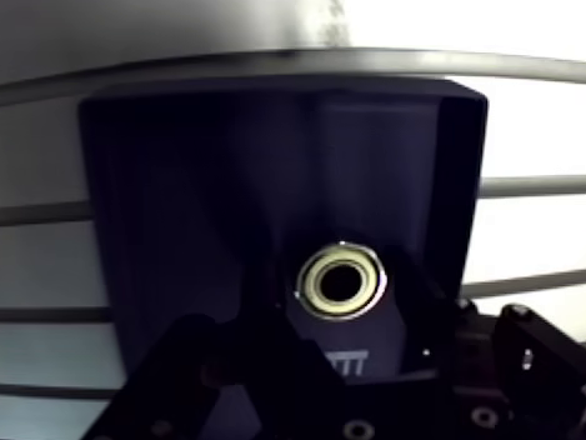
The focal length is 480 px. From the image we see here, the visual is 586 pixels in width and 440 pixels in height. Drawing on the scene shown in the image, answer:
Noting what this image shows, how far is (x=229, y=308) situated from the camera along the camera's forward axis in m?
0.192

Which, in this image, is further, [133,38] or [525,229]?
[525,229]

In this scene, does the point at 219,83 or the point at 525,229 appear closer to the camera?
the point at 219,83

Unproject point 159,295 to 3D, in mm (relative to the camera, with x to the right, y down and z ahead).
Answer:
(-54, 31, 187)

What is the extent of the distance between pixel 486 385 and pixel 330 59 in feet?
0.382

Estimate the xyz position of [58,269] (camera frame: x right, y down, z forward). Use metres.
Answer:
(-0.098, 0.021, 0.183)

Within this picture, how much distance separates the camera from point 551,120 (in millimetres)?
174

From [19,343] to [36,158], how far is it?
97 millimetres

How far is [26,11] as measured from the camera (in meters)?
0.139

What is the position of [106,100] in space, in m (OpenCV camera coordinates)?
(-0.061, -0.040, 0.147)

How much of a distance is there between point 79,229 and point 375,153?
0.385 ft

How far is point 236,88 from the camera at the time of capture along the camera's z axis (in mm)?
152

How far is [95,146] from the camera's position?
14.9 cm

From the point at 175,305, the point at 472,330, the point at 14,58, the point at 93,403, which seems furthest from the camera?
the point at 93,403

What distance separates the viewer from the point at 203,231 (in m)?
0.178

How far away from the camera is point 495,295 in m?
0.211

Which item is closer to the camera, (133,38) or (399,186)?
(133,38)

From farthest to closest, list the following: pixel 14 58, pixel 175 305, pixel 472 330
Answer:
pixel 175 305, pixel 14 58, pixel 472 330

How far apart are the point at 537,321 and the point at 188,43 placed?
143mm

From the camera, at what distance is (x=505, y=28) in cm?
15.7

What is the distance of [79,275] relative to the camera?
185 millimetres

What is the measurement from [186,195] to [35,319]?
10.0cm

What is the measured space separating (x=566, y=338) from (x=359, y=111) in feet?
0.328
